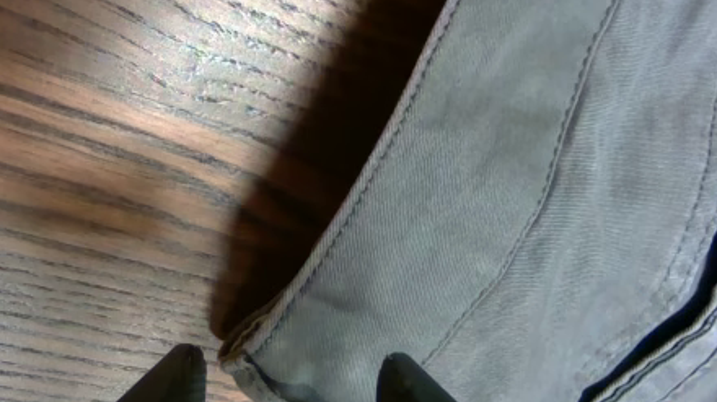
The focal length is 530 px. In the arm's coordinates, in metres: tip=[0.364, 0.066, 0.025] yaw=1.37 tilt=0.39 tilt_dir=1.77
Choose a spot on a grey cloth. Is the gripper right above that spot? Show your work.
Grey cloth: pixel (566, 243)
Where the gripper would land: (239, 284)
Gap right in the picture ≈ 0.103 m
Gap up in the picture ≈ -0.004 m
Picture right, in the arm's axes = (cos(yaw), sin(yaw)) = (cos(1.37), sin(1.37)) = (0.199, 0.980)
Picture up, in the arm's axes = (-sin(yaw), cos(yaw)) = (-0.980, 0.199)
Move = gap right × picture right + gap up × picture up = 0.103 × (0.199, 0.980) + (-0.004) × (-0.980, 0.199) = (0.024, 0.100) m
Target = tip + move = (0.364, 0.066) + (0.024, 0.100) = (0.388, 0.166) m
Distance to move = √(0.024² + 0.100²) = 0.103 m
Lined up (within 0.02 m)? 0.103 ≥ 0.02, so no
